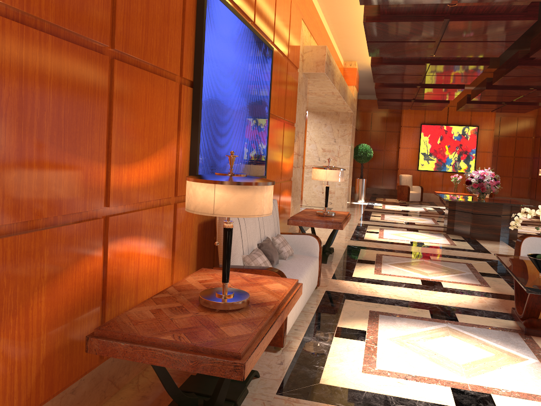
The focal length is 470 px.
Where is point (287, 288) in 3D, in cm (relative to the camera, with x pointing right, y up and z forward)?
(10, -63, 283)

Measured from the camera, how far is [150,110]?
8.97ft

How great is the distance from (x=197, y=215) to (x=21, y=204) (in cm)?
177

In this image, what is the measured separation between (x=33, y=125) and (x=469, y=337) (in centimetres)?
360

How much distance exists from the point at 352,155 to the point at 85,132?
12607 mm

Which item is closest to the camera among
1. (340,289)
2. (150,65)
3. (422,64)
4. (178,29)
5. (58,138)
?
(58,138)

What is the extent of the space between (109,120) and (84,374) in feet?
4.17

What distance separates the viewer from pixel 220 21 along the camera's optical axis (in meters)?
3.57

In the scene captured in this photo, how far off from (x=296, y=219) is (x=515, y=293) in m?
2.66

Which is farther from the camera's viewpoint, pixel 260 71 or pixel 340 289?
pixel 340 289

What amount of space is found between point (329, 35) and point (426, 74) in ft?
7.28

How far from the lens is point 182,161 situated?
321cm

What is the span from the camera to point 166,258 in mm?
3071

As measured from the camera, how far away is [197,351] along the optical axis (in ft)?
6.31

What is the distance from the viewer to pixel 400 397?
280cm

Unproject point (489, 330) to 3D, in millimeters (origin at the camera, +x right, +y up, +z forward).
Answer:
(1890, -1263, 4041)

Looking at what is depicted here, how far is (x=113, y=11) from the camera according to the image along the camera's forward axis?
7.68 ft

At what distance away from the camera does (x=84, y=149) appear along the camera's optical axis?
2.17 meters

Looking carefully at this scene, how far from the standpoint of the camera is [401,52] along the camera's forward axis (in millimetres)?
8038

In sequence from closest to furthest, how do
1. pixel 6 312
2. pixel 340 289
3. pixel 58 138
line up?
pixel 6 312, pixel 58 138, pixel 340 289

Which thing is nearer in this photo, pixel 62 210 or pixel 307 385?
pixel 62 210

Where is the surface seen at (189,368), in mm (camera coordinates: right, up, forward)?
(-328, -751, 1907)

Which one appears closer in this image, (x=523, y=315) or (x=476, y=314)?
(x=523, y=315)
